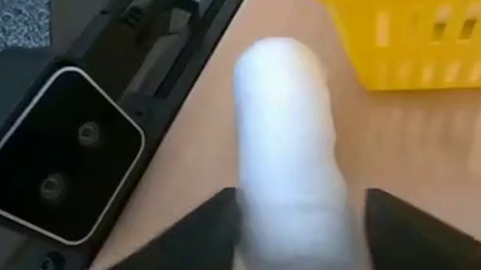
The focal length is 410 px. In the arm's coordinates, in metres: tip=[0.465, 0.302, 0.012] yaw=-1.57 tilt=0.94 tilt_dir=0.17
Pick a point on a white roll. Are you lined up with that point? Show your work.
White roll: pixel (292, 161)
Spot straight below the gripper: (309, 202)
Offset right in the image ≈ -0.004 m
Offset up in the image ≈ 0.011 m
Image right, in the arm's axes = (cos(yaw), sin(yaw)) = (cos(-1.57), sin(-1.57)) = (0.001, -1.000)
Image up, in the arm's axes = (-sin(yaw), cos(yaw)) = (1.000, 0.001)
Move = offset right × image right + offset up × image up = -0.004 × (0.001, -1.000) + 0.011 × (1.000, 0.001) = (0.011, 0.004) m
Target = tip + move = (0.465, 0.302) + (0.011, 0.004) = (0.476, 0.306) m
Distance to move = √(0.011² + 0.004²) = 0.012 m
Lined up (within 0.02 m)? 0.012 < 0.02, so yes
